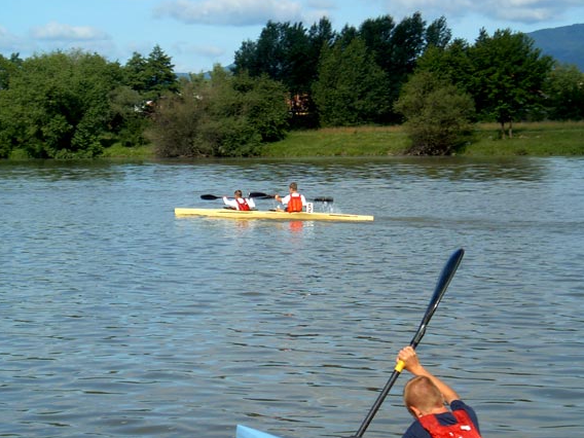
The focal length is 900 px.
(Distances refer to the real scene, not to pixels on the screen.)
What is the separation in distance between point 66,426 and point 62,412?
369mm

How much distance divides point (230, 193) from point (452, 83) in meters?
39.6

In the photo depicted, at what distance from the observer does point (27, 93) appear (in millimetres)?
71002

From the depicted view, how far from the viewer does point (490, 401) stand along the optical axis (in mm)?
8823

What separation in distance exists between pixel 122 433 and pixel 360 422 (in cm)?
219

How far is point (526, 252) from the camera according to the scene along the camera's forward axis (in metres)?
18.5

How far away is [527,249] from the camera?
18.9 meters

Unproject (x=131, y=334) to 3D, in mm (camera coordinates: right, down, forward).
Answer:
(-2084, 1498, 11595)

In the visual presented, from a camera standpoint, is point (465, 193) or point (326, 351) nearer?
point (326, 351)

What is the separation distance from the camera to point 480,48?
68.3 meters

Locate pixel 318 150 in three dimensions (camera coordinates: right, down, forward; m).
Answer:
(2.01, -5.24, 68.65)

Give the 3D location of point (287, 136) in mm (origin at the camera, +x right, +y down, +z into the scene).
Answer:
(-385, -6869, 74398)

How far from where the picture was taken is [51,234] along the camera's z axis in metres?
23.1

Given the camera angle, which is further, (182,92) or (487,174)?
(182,92)

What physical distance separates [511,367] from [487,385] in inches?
28.8

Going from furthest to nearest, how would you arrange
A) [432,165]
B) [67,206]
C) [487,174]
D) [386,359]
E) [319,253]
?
[432,165], [487,174], [67,206], [319,253], [386,359]

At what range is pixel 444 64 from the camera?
70348 mm

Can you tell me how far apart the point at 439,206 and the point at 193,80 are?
4885 cm

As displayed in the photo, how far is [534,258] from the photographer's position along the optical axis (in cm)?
1761

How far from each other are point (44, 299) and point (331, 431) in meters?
7.30

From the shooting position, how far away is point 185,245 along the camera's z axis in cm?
2064

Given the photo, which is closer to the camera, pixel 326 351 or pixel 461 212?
pixel 326 351

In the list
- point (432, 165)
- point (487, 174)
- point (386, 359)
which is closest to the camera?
point (386, 359)
